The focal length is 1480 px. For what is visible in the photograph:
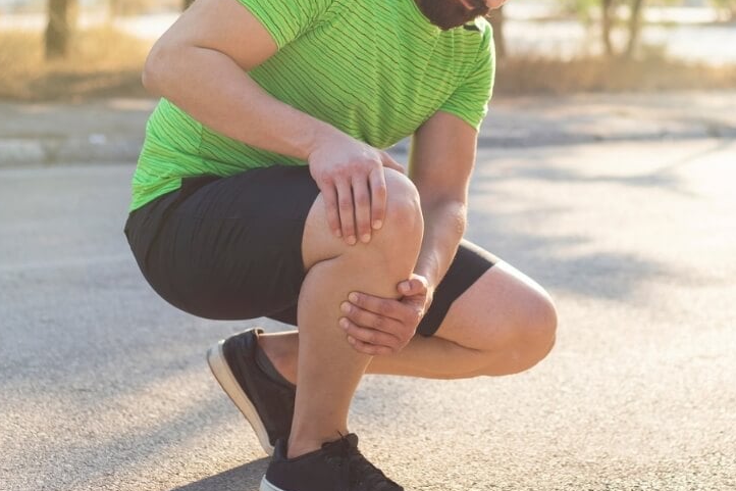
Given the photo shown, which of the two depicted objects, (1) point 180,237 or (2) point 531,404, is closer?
(1) point 180,237

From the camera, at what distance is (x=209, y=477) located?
12.6ft

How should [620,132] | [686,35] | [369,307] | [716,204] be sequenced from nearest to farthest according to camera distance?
[369,307], [716,204], [620,132], [686,35]

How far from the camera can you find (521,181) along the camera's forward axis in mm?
10357

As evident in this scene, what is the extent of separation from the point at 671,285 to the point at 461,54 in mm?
3107

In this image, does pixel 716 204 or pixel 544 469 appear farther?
pixel 716 204

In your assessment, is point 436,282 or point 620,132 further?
point 620,132

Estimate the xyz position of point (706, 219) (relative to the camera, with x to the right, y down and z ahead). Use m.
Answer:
(1.98, -0.15, 8.57)

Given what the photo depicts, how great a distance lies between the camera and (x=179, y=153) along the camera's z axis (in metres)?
3.64

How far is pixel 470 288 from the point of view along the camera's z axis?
12.1 feet

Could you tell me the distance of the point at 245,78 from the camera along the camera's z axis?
3.27m

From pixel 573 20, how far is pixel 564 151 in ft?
105

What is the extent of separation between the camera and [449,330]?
3.69 metres

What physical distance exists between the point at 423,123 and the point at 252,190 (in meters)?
0.61

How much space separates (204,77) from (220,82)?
0.13 feet

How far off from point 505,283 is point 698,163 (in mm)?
8553

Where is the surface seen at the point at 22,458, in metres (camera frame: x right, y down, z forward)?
(-0.91, 0.56, 3.99)

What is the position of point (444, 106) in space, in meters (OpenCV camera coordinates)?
(0.20, -0.36, 3.82)

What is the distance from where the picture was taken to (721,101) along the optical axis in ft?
59.1

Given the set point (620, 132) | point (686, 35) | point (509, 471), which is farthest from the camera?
point (686, 35)

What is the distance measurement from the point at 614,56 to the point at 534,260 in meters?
16.7

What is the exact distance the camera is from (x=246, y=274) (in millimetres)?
3458

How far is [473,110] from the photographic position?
3.84 meters
